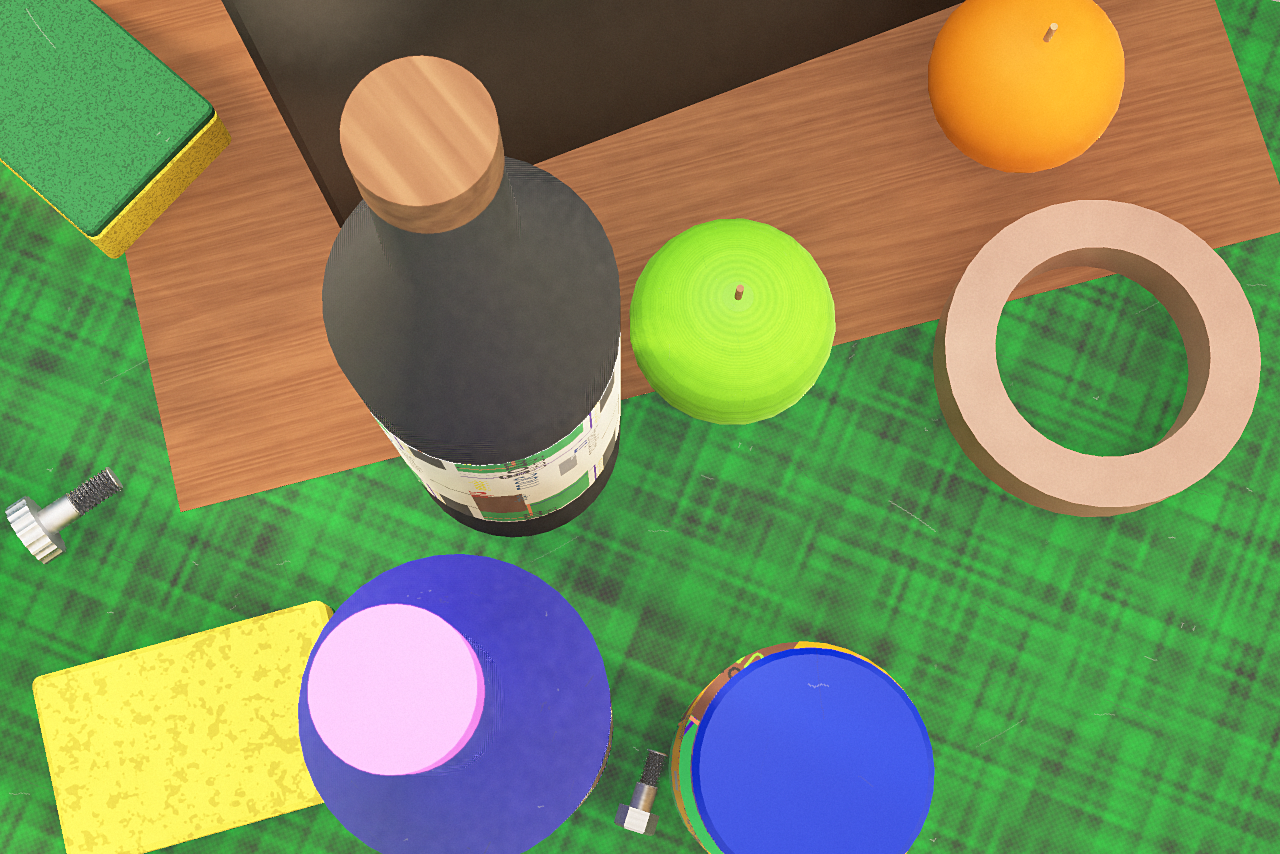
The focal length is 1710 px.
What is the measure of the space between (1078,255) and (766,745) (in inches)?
9.68

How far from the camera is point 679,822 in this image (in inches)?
23.34

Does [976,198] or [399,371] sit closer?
[399,371]

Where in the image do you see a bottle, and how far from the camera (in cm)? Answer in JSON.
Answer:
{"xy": [449, 705], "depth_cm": 30.3}

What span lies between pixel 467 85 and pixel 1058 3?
32.6 cm

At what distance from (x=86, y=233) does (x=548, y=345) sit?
25.9 cm

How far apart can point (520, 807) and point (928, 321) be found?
0.300m

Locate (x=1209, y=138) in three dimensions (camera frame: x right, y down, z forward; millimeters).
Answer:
(214, -108, 643)

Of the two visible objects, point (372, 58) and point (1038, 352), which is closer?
point (372, 58)

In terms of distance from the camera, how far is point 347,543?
610 mm

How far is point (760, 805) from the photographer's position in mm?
464

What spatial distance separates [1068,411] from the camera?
2.043ft

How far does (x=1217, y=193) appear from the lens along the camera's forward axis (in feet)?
2.097

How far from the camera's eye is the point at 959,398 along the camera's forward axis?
0.598 meters

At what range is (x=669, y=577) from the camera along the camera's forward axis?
60.9 centimetres

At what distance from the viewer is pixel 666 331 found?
0.567 m

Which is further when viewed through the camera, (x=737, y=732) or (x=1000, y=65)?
(x=1000, y=65)

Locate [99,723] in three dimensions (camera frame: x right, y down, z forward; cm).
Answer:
(-18.1, 9.9, 57.3)
